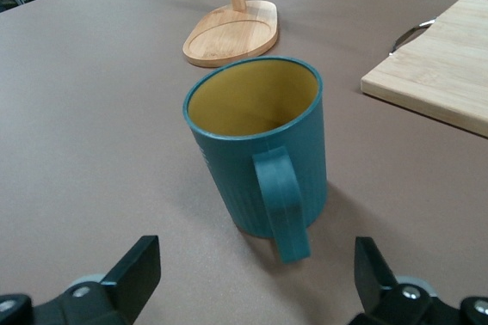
Whats the length of the cup
Measure in cm. A rough figure will do.
About 12 centimeters, I think.

Give me the width of the cup, please. Measure in cm. A rough figure will do.
roughly 7 centimeters

